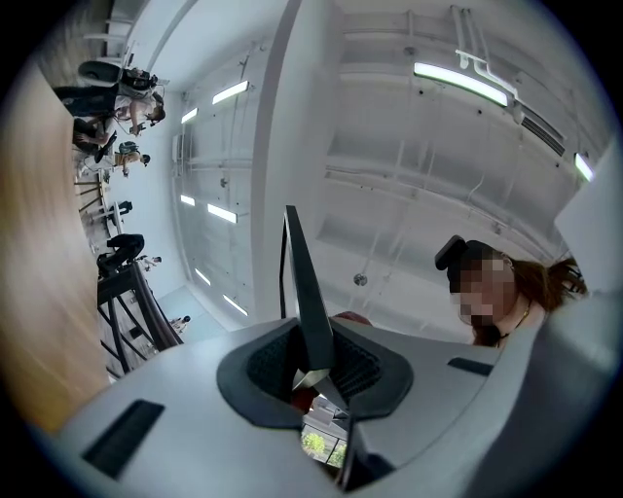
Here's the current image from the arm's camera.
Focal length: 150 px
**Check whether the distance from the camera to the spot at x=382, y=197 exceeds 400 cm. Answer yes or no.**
no

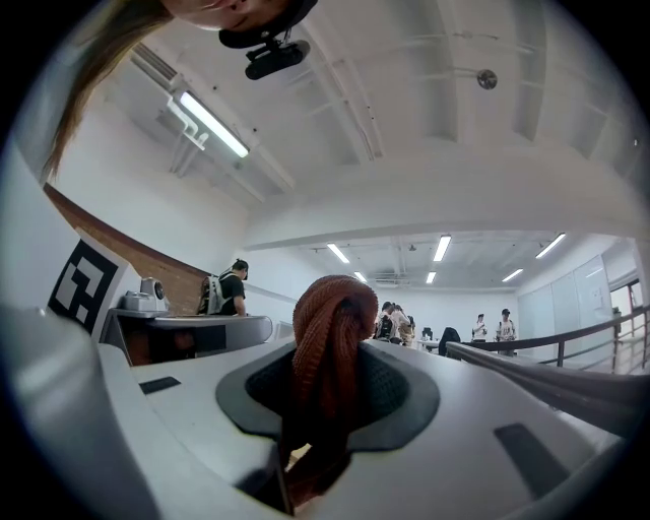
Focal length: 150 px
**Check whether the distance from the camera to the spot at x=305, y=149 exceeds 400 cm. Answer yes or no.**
no

